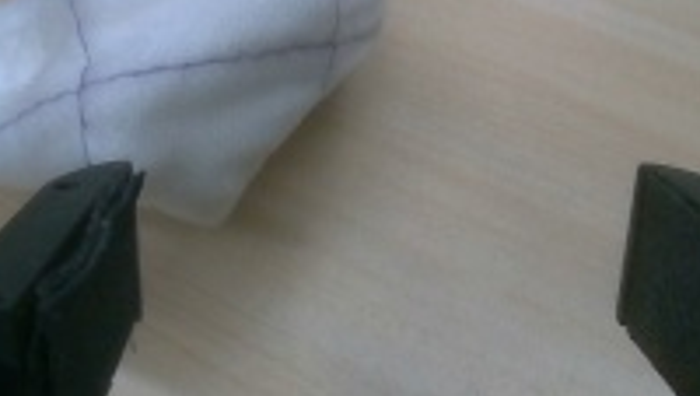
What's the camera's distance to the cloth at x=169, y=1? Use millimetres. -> I'd say 129 millimetres.
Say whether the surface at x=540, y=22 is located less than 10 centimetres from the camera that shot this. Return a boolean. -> False
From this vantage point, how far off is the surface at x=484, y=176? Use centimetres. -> 17.2 centimetres or so.
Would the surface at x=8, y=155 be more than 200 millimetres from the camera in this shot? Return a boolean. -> False
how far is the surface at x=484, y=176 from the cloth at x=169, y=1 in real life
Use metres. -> My estimate is 0.080 metres.
